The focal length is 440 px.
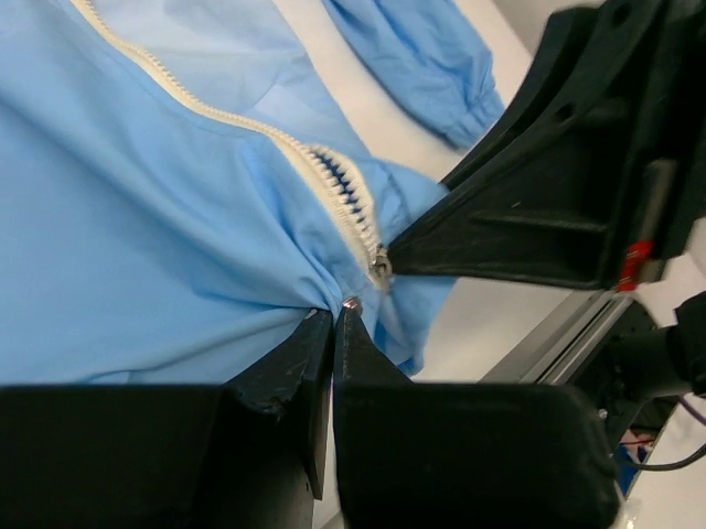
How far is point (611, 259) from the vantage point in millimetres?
158

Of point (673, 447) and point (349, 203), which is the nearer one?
point (349, 203)

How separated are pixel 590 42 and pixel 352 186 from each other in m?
0.096

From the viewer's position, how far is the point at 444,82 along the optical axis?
0.451 meters

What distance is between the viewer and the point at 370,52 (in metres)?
0.440

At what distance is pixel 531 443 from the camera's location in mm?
31

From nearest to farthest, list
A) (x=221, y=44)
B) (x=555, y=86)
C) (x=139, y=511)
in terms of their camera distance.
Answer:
(x=139, y=511) → (x=555, y=86) → (x=221, y=44)

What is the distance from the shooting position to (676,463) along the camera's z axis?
0.418 m

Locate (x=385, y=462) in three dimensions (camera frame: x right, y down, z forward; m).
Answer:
(0.002, 0.014, 0.031)

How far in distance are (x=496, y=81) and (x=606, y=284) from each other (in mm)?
486

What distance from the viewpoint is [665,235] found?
0.493 feet

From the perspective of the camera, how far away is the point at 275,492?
0.200ft

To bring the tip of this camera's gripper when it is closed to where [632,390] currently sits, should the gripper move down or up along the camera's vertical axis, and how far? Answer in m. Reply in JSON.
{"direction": "down", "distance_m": 0.103}

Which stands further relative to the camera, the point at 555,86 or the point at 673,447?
the point at 673,447

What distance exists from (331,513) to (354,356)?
0.689 feet

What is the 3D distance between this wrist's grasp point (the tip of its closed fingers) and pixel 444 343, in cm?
22.5

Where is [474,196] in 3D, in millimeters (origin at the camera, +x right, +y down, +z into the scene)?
(45, -26, 158)

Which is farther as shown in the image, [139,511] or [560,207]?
[560,207]

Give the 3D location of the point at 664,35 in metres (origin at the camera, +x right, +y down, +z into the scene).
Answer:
(0.095, -0.071, 0.131)

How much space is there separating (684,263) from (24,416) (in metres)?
0.762

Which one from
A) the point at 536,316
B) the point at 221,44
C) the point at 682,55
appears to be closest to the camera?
the point at 682,55

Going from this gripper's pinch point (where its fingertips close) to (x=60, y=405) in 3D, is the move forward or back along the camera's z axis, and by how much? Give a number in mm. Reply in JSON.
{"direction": "back", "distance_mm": 116}

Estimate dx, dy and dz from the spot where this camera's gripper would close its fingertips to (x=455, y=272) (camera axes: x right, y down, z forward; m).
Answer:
(0.045, -0.015, 0.016)

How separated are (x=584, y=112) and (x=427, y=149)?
307mm

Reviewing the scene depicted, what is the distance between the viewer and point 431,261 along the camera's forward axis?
0.541 feet

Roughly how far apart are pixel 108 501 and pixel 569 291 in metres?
0.507

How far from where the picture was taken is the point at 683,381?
0.382m
